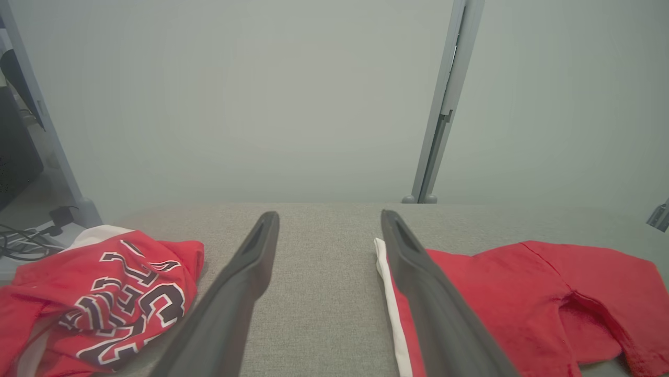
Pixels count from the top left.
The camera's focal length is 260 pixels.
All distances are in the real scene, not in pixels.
spatial distance the spot at (161, 134) to the spot at (425, 134) - 70.2 centimeters
the spot at (384, 67) / the spot at (529, 272) distance - 54.4 centimeters
the spot at (529, 272) distance from viewpoint - 26.3 centimeters
far object the spot at (598, 137) vs the spot at (234, 331) - the spot at (598, 137)
the spot at (425, 134) range from camera - 72.1 centimeters
